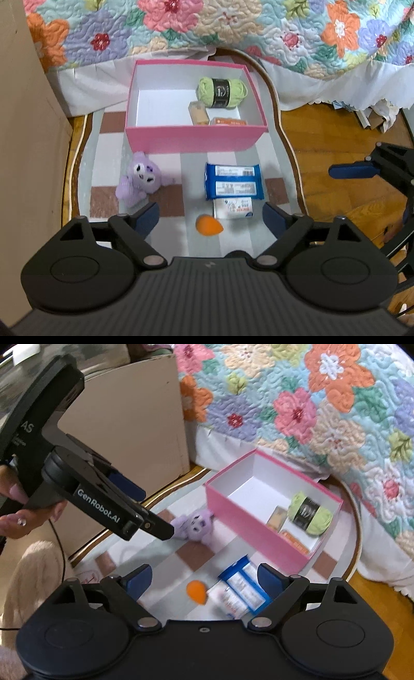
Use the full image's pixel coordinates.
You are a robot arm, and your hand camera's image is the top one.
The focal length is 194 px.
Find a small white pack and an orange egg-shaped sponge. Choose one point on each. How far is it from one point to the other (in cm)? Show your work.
Small white pack: pixel (233, 208), depth: about 37.8 cm
Orange egg-shaped sponge: pixel (209, 226), depth: about 34.5 cm
Gap in the image plane: about 5.4 cm
Depth gap = 37.8 - 34.5 = 3.3 cm
Total distance = sqrt(gap in the image plane^2 + depth gap^2) = sqrt(5.4^2 + 3.3^2) = 6.3 cm
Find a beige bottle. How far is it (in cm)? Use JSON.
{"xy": [198, 116], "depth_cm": 44.9}
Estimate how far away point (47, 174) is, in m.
0.276
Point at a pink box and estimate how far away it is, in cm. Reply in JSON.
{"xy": [193, 141], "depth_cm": 39.1}
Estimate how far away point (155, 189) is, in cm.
36.5
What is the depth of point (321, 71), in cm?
42.5
